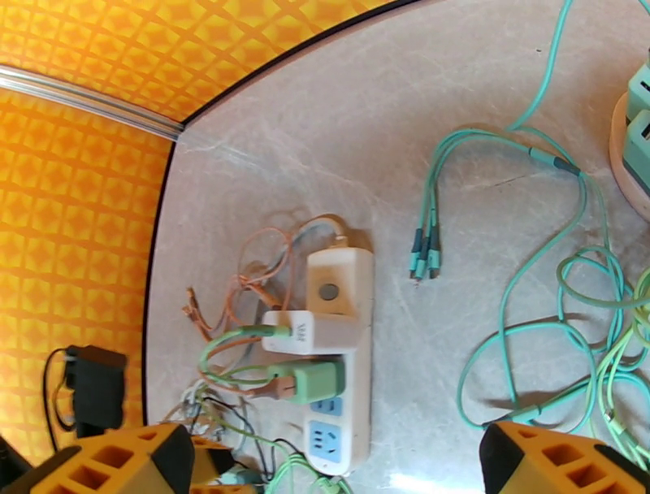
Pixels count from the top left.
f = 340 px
[request] How far off is point 448,426 from whoever took this picture? (in meters)
[reply] 0.223m.
[request] Is point 517,341 farther from the camera than point 181,200, or is it the other way around?
[reply] Point 181,200.
[request] What's the as-the-crow-flies distance from point 331,316 to point 515,361? (in meters)
[reply] 0.132m.
[request] does point 515,361 sit further than 0.44m away from the lens
(Y/N)
[reply] N.
